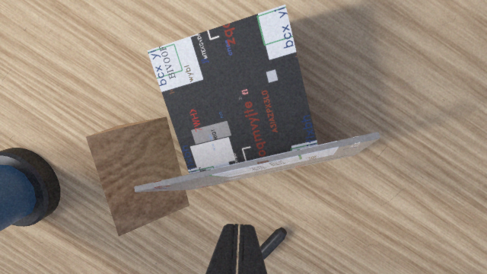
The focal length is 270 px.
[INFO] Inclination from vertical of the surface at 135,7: 90°
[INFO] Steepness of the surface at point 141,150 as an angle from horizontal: 41°
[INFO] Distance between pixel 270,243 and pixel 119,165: 16.8 cm
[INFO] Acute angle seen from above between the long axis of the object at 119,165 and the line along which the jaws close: 77°
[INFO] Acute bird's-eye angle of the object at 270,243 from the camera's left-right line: 53°
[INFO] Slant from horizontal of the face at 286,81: 0°
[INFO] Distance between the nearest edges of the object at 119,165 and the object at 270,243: 8.7 cm
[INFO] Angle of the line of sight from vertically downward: 16°
